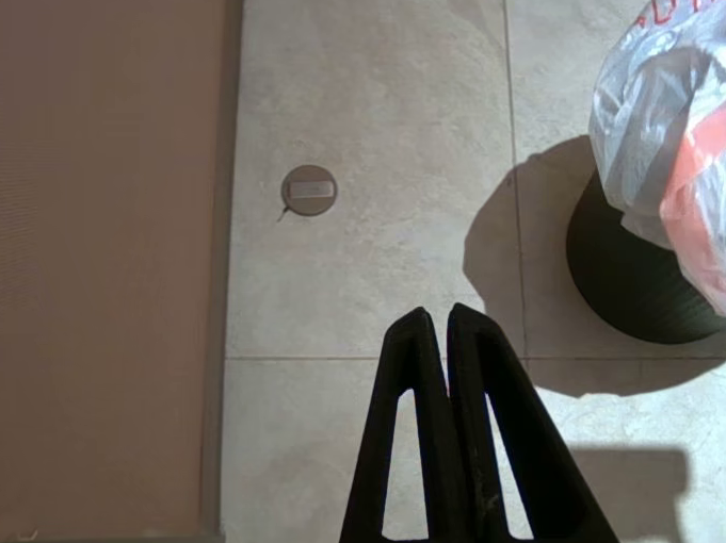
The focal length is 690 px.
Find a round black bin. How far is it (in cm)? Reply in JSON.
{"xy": [636, 290], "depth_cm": 63.3}
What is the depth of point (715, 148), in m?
0.401
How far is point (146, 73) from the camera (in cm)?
49.6
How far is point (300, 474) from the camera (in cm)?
66.9
